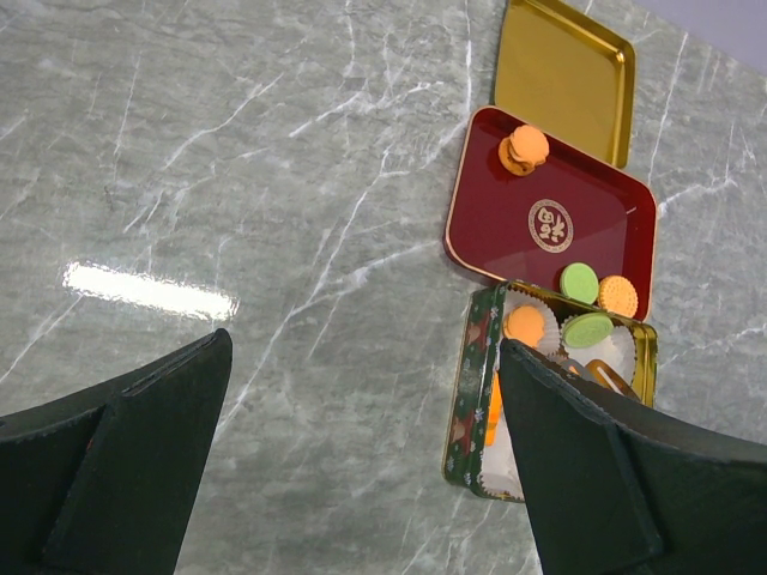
Q1. Would you say the orange cookie seen at <618, 298> or the green cookie seen at <587, 330> is farther from the gripper's fingertips?
A1. orange cookie

Q2. To get the green cookie seen at <587, 330> to the red tray seen at <597, 221>, which way does it have to go in the frame: down or up?
A2. up

Q3. Would translating the red tray seen at <597, 221> in the image's +x direction increase its horizontal distance from the gripper?
A3. Yes.

